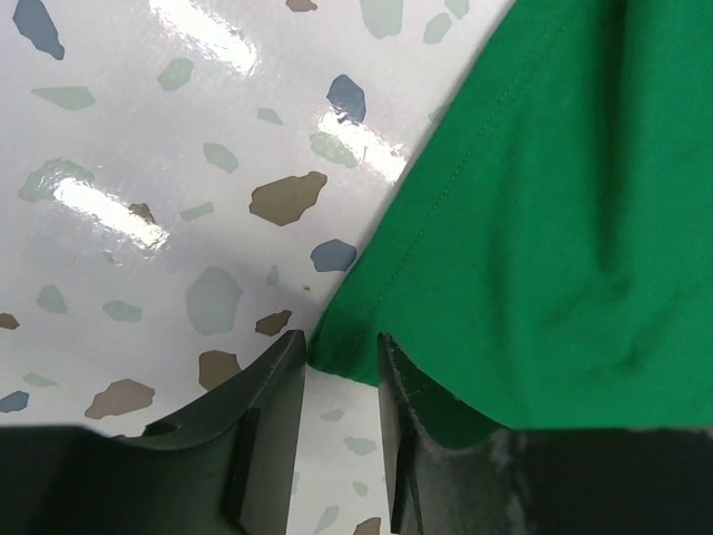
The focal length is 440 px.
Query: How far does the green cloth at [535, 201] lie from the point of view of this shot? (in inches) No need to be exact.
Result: 6 inches.
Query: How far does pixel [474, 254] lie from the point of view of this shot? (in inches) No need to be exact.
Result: 6 inches.
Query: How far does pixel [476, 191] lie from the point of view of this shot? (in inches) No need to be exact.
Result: 6 inches.
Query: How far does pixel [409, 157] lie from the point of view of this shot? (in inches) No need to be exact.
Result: 6 inches.
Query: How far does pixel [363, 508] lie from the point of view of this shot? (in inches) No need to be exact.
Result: 7 inches.
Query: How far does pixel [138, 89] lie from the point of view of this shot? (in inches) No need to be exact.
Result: 5 inches.
